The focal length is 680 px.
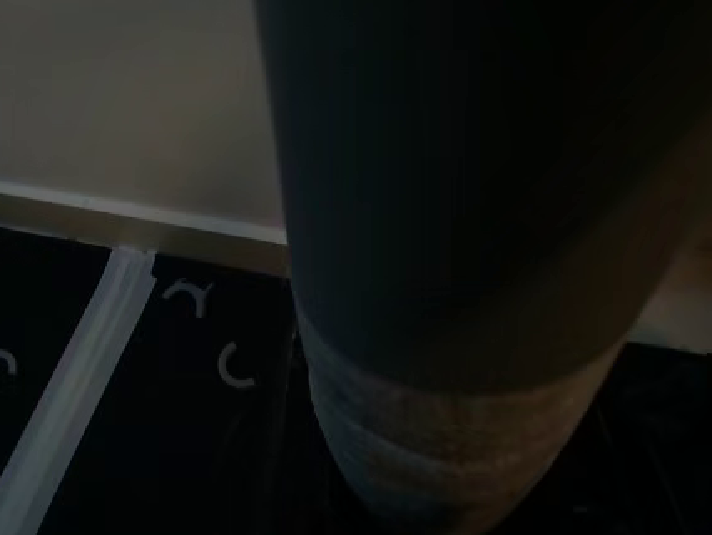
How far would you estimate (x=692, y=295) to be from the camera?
2.642 feet

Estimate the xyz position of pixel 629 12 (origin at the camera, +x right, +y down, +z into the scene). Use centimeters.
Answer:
(2.9, -2.7, 6.9)

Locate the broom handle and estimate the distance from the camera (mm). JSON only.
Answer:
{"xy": [457, 256], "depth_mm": 61}

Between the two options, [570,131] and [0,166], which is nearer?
[570,131]

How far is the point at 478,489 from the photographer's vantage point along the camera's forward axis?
64 mm

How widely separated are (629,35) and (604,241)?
0.03 meters

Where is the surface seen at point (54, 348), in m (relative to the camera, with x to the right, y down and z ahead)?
(-0.368, 0.098, 0.850)

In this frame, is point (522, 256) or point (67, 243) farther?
point (67, 243)

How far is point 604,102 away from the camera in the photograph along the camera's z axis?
7.4 cm

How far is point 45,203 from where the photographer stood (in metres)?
0.87

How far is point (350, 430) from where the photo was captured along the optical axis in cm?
6.3

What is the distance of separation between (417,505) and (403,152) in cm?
3.9

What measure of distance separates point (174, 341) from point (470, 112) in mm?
801

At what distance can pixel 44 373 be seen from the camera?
0.83m

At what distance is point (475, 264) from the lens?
0.199 ft

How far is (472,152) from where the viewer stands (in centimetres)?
7.8

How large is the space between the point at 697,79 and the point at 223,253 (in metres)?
0.81

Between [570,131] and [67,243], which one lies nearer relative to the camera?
[570,131]
